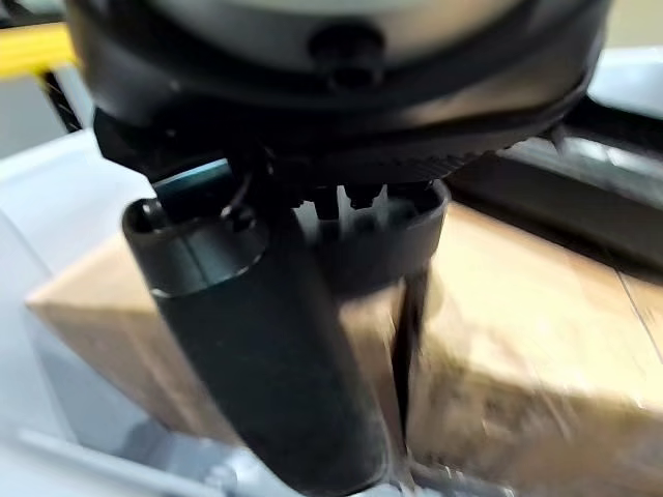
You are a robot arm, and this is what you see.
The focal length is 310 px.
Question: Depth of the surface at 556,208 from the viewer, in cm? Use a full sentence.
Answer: From the lens, the surface at 556,208 is about 15.9 centimetres away.

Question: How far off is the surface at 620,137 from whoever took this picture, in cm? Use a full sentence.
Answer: The camera sees the surface at 620,137 at a depth of 15.6 centimetres.

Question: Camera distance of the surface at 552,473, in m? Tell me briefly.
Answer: The surface at 552,473 sits 0.128 metres from the camera.

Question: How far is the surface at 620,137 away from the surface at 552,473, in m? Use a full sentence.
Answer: The direct distance between the surface at 620,137 and the surface at 552,473 works out to 0.163 metres.

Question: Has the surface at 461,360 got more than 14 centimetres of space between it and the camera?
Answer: Nope

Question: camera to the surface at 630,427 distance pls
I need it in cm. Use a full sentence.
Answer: The distance between the lens and the surface at 630,427 is 10.5 centimetres.

